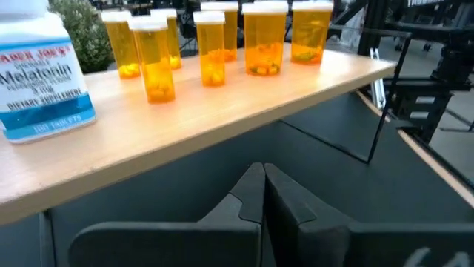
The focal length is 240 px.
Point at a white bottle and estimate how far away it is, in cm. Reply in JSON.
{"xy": [47, 107], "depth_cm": 14.1}
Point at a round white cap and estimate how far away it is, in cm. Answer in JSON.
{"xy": [111, 15], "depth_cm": 22.3}
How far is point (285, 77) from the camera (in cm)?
25.4
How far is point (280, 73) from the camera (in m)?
0.265
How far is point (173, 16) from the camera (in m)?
0.257
